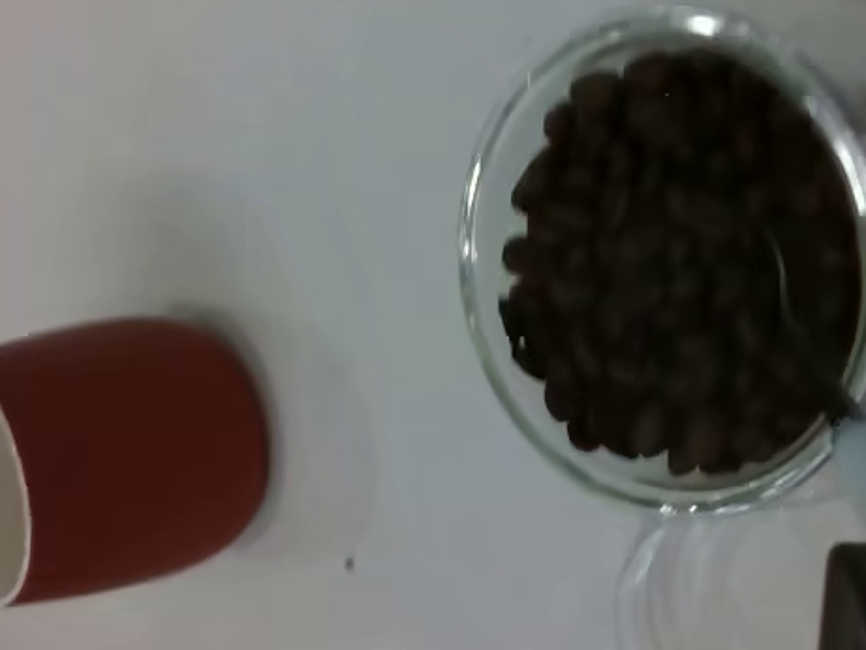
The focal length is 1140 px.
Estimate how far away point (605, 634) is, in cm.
31.2
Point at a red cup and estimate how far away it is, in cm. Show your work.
Location: (98, 451)
Edge pixels: (71, 330), (121, 584)
Apparent size = √((121 - 71)² + (584 - 330)²) = 259 px
Real size ≈ 8.5 cm
Depth = focal length × real size / apparent size = 1140 × 8.5 / 259 = 37.4 cm
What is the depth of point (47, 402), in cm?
35.0
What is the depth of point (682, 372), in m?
0.21
